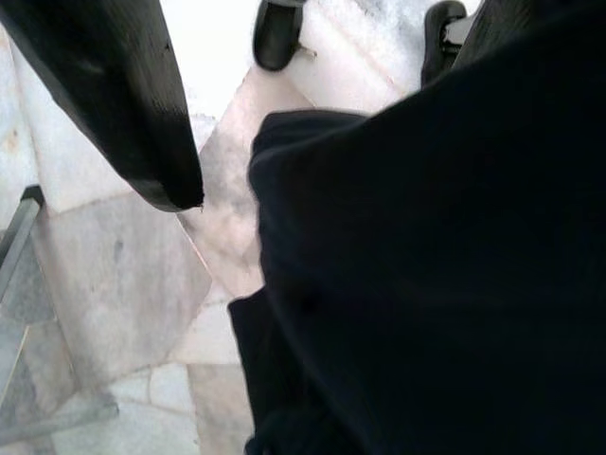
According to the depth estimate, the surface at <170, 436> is 74.0 centimetres from the camera.
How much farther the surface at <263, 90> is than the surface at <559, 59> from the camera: 54.5 centimetres.
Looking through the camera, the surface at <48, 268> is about 65.7 centimetres away.
